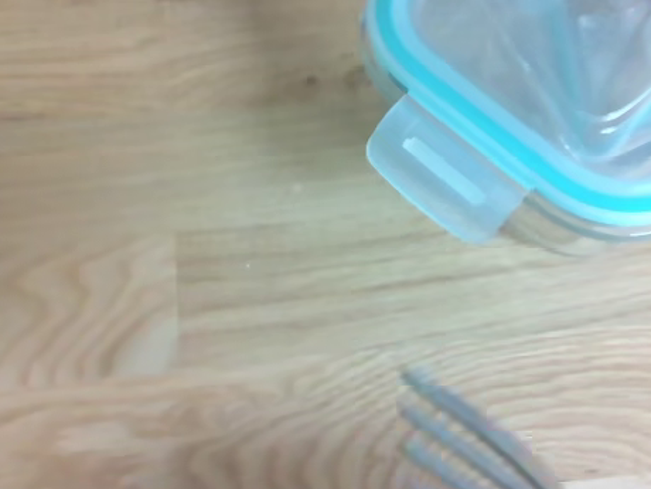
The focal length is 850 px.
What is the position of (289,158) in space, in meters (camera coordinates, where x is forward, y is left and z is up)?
(0.307, 0.013, 0.031)

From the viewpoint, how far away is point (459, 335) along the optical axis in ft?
0.93

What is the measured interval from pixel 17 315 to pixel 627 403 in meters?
0.20

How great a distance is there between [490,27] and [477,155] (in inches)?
1.78

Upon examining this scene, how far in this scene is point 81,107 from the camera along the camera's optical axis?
310 millimetres

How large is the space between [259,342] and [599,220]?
114 mm

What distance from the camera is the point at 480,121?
25.2 centimetres

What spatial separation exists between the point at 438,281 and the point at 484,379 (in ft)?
0.12

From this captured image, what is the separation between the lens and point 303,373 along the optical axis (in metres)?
0.28

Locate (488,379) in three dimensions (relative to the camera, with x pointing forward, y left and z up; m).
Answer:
(0.278, -0.054, -0.044)

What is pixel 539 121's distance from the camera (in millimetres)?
253

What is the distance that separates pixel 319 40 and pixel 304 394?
0.454ft

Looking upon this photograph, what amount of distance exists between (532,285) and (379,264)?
0.176 ft

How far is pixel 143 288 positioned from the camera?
285 millimetres

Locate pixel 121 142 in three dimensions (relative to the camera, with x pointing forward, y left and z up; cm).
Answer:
(30.6, 7.3, 3.6)

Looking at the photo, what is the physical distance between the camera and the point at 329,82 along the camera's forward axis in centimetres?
32.1

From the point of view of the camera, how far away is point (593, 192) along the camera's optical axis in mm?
245

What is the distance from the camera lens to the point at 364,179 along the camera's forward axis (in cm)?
30.5
